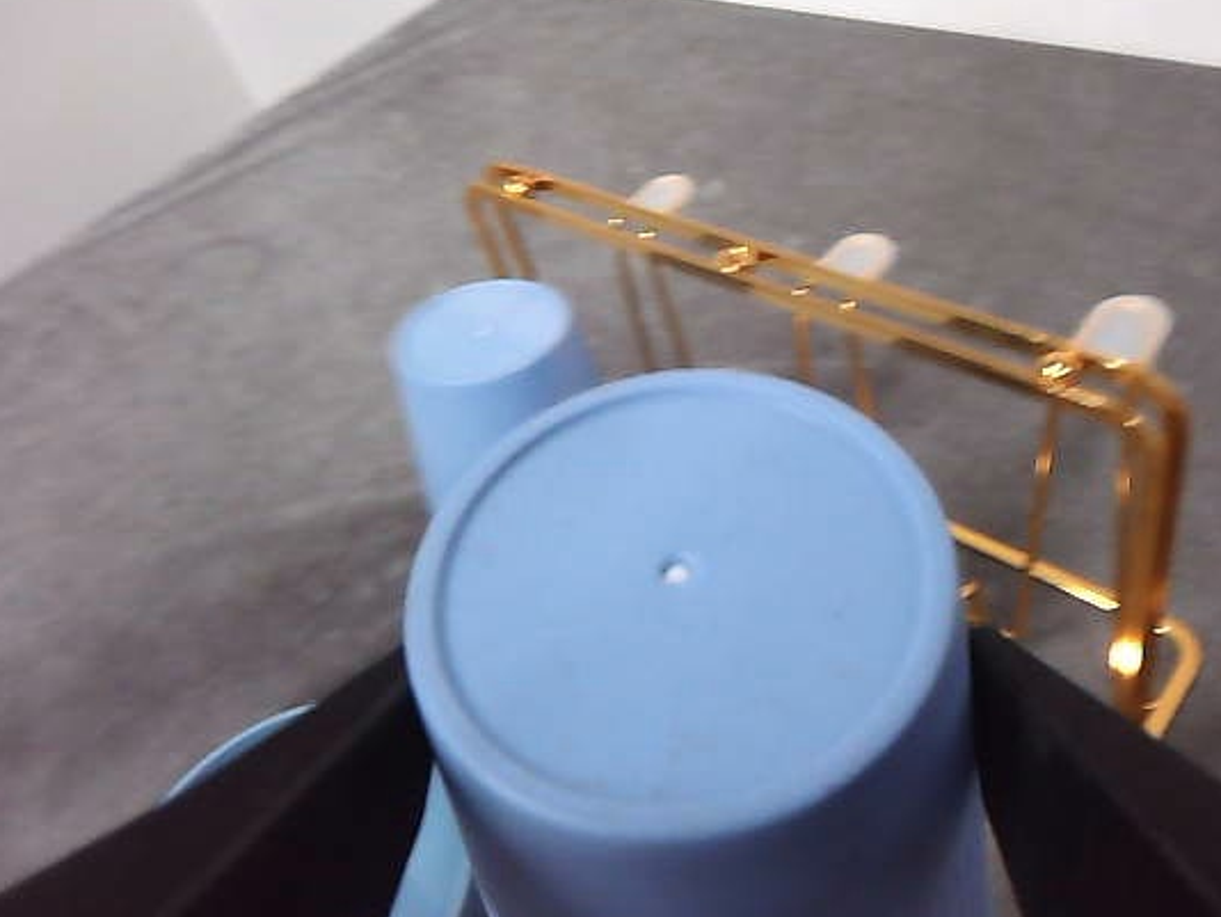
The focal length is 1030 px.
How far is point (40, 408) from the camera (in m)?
0.615
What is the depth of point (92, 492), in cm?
54.6
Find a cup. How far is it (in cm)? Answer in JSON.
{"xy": [684, 639], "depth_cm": 9.7}
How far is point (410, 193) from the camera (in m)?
0.686
